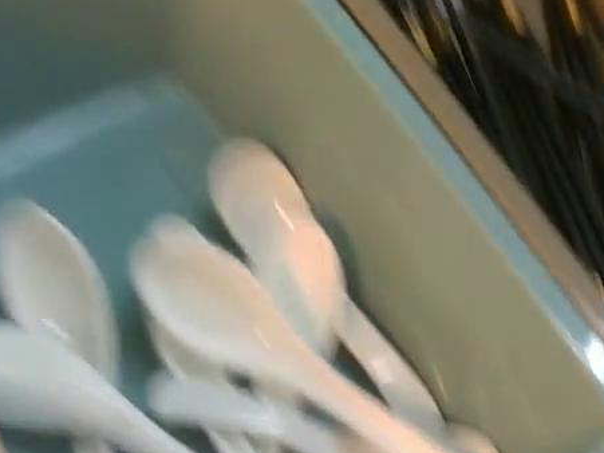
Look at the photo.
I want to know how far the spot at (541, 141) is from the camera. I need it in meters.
0.606 m

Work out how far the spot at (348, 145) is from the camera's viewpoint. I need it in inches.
20.3 in

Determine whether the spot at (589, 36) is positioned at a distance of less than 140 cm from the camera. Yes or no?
yes

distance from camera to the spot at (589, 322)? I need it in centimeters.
46.1 cm

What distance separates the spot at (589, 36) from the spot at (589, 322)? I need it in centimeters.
24.1 cm

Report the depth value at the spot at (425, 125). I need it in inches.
19.2 in

